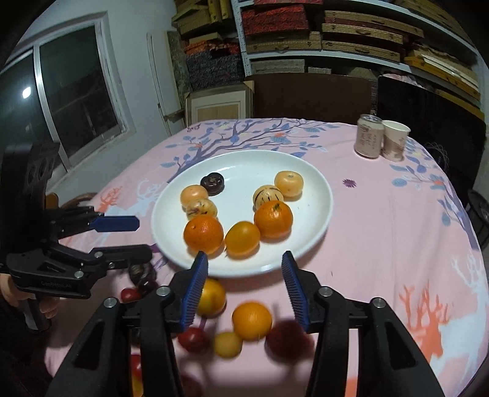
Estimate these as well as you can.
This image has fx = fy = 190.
[request] Would a camera move just long enough to touch the bright orange mandarin at pixel [202, 233] be too short to touch the dark purple fruit at pixel [213, 182]?
[reply] yes
[request] A rangefinder aimed at the bright orange mandarin at pixel [202, 233] accidentally measured the dark purple fruit at pixel [213, 182] instead. Is the resulting reading for the bright orange mandarin at pixel [202, 233] too high or too low?
[reply] too high
